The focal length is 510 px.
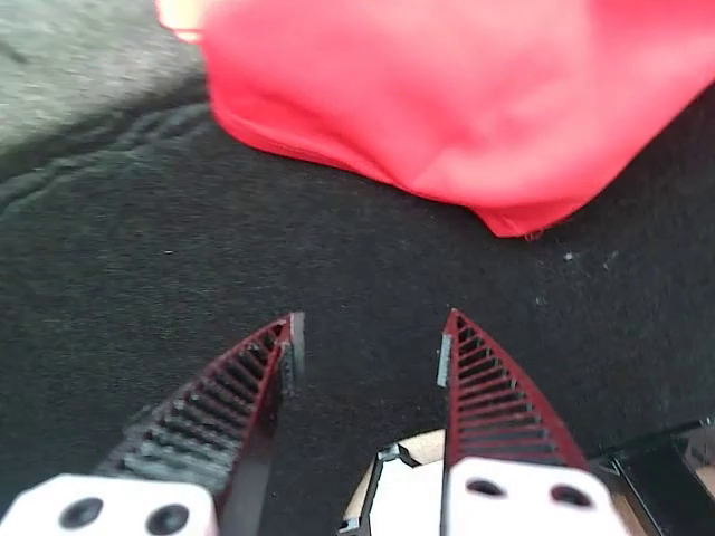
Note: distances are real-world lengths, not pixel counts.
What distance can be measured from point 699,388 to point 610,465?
6.0 centimetres

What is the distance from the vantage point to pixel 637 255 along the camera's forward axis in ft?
0.725

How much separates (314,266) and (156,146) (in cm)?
8.2

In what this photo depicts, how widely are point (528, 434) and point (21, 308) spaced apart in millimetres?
232

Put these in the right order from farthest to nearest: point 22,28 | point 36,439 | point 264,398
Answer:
point 36,439, point 22,28, point 264,398

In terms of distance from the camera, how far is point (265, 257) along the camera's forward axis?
22.6 centimetres

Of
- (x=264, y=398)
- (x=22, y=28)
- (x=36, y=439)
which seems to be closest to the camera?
(x=264, y=398)

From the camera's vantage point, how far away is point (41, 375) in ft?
0.823

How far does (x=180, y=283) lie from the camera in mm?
231

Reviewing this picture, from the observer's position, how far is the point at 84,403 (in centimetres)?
25.9

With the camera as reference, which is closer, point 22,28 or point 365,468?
point 22,28

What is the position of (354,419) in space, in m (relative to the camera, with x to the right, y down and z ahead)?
(0.005, 0.082, 0.265)

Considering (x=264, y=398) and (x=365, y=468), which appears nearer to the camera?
(x=264, y=398)

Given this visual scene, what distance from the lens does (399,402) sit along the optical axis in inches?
10.20

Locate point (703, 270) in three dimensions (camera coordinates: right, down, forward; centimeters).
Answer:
(15.8, 0.4, 22.4)

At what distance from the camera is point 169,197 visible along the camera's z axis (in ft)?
0.708

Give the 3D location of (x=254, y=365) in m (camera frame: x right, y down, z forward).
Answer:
(-0.020, 0.023, 0.112)

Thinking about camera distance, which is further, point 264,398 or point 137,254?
point 137,254

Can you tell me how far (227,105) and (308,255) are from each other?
7.2 cm

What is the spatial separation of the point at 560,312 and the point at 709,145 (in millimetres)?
89

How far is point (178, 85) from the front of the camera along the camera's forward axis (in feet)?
0.646

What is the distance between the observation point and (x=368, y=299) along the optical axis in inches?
9.24

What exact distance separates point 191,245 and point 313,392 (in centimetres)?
9.6
